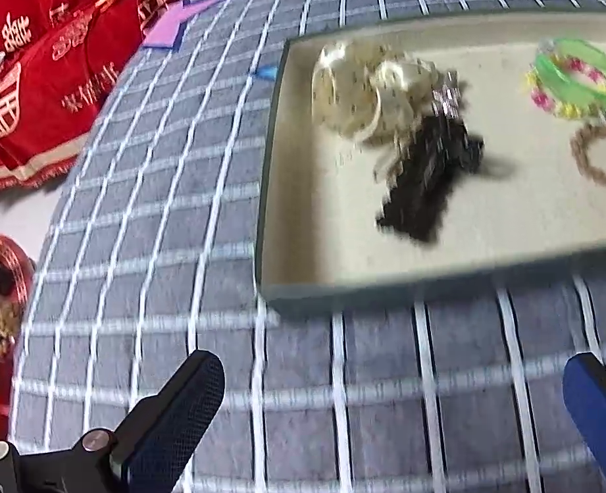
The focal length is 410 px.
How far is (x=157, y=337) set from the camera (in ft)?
0.717

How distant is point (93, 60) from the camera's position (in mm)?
964

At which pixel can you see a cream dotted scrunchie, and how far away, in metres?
[360,96], 0.214 metres

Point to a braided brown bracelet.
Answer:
[604, 162]

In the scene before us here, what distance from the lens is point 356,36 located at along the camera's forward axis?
276 millimetres

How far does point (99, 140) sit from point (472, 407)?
1.237ft

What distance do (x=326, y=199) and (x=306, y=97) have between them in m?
0.094

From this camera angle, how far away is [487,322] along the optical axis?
16.8 cm

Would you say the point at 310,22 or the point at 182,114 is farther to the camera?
the point at 310,22

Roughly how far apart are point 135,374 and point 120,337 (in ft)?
0.091

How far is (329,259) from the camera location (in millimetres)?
209

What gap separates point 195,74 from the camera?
36.3cm

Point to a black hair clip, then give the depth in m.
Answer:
[426, 176], 0.204 m

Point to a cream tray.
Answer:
[518,248]

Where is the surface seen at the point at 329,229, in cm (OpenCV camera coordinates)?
(1.4, -0.9, 21.7)

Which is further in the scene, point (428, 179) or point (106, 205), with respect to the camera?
point (106, 205)

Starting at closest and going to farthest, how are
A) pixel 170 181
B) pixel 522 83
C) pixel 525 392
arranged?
pixel 525 392
pixel 522 83
pixel 170 181

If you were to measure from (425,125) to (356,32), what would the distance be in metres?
0.114

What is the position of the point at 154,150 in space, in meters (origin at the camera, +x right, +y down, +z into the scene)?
(-0.125, -0.076, 0.313)

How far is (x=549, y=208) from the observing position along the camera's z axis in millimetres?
183

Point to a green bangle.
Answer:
[584, 77]

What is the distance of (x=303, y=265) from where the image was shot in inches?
8.24
